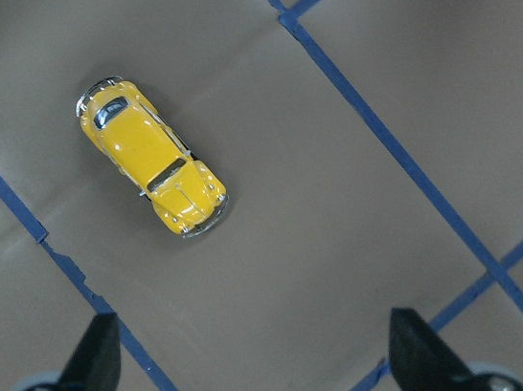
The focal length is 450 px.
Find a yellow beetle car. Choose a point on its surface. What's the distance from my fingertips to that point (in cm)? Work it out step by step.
Where the fingertips would meet: at (251, 321), depth ≈ 16.0 cm
Yellow beetle car: at (122, 122), depth ≈ 28.8 cm
Ahead = object depth - fingertip depth = 28.8 - 16.0 = 12.8 cm
Right of the fingertips ≈ -7.4 cm
Down from the fingertips ≈ -8.3 cm
Distance = √(ahead² + right² + down²) = √(12.8² + (-7.4)² + (-8.3)²) = 17.0 cm
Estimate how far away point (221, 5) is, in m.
0.334
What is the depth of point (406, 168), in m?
0.332
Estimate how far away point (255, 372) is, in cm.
32.3
